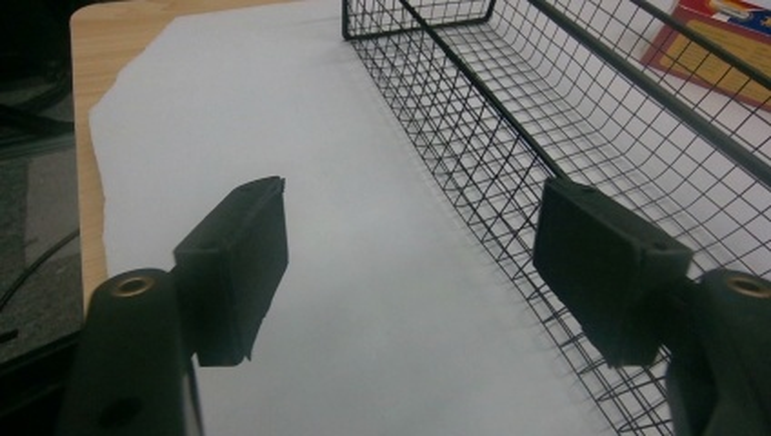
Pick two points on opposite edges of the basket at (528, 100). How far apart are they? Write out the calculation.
Real size ≈ 16.6 cm
Edge pixels: (478, 238), (732, 55)
Apparent size = √((732 - 478)² + (238 - 55)²) = 313 px
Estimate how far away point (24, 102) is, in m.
1.086
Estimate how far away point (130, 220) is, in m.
0.209
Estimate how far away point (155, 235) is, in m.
0.206
